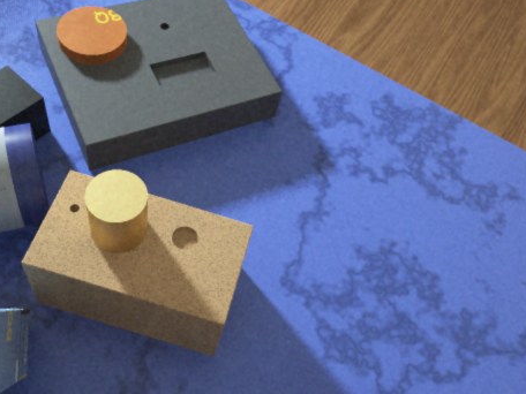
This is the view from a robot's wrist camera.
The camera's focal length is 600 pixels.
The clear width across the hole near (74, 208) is 0.005m.
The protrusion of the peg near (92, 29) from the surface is 0.010m.
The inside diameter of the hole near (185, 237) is 0.015m.
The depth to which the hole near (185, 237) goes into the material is 0.004m.
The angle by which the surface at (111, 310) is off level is 90°.
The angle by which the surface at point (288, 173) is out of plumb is 90°.
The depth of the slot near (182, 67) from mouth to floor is 0.006m.
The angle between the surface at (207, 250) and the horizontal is 0°.
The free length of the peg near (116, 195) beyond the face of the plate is 0.035m.
